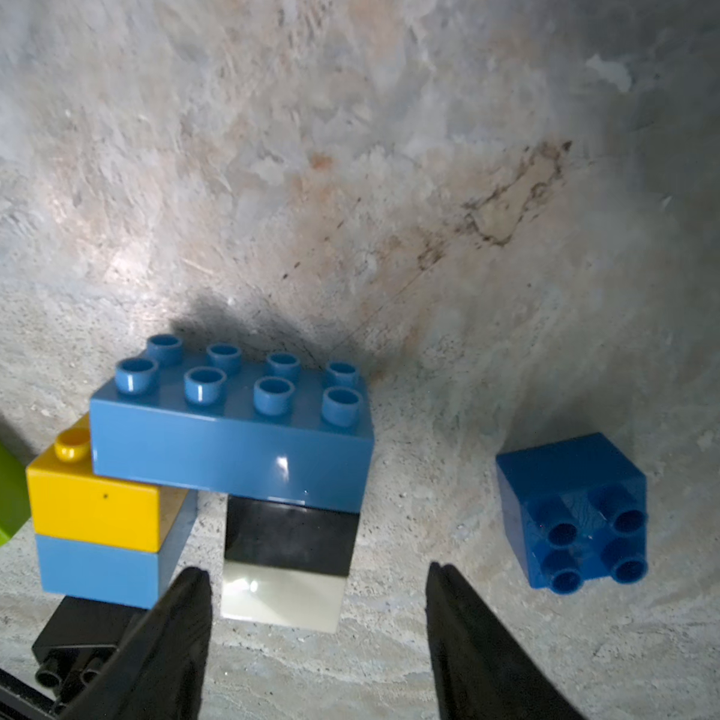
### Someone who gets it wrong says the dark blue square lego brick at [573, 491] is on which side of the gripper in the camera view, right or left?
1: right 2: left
2

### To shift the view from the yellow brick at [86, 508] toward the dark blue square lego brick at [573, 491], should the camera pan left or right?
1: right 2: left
1

